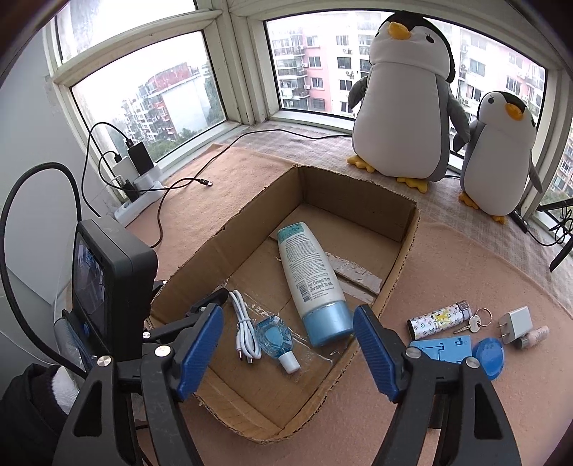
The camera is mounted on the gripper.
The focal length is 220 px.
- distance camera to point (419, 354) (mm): 68
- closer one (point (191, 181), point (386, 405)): point (386, 405)
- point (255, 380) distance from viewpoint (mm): 180
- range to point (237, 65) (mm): 417
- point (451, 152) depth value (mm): 341
